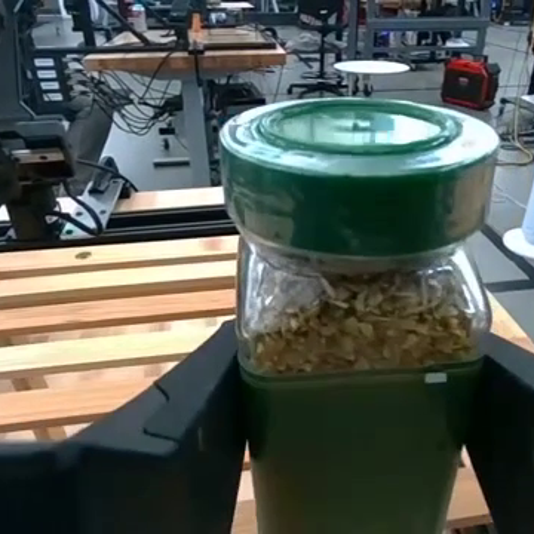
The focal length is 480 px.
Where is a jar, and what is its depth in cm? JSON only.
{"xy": [358, 172], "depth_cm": 6.2}
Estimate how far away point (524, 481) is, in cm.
7.3
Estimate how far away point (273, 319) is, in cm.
7.6
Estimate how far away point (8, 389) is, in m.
0.178
